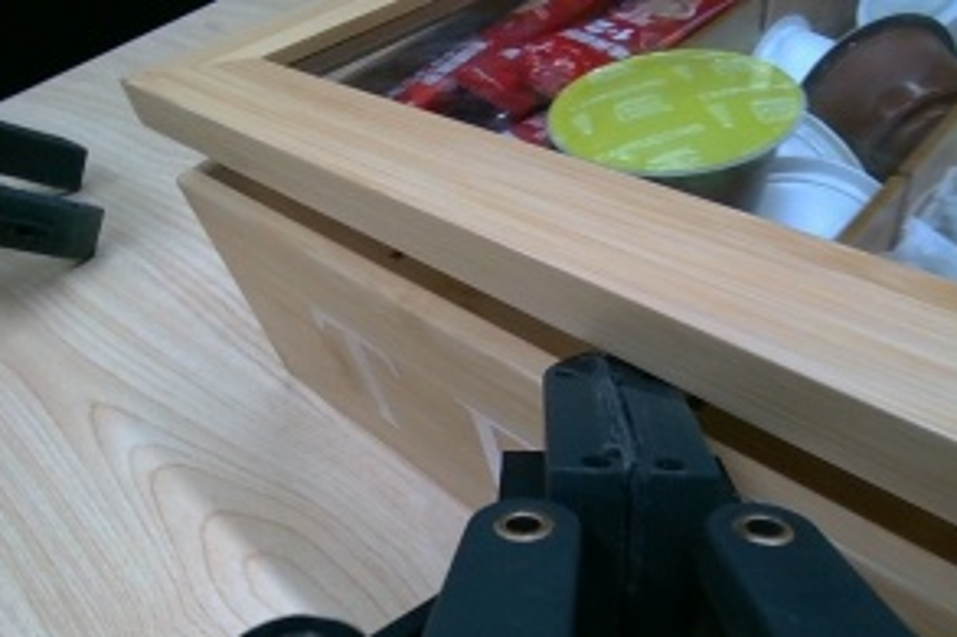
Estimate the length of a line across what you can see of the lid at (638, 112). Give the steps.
True size ≈ 5.1 cm
Endpoints: (550, 112), (801, 112)
Size in the image = 801 - 550 = 251 px
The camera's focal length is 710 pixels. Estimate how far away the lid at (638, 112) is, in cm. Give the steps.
Depth = focal length * true size / size in the image = 710 * 5.1 / 251 = 14.4 cm
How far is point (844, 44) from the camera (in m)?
0.181
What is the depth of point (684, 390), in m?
0.091
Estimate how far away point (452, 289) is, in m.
0.124
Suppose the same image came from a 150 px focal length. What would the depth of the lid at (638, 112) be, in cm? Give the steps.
Depth = focal length * true size / size in the image = 150 * 5.1 / 251 = 3.0 cm
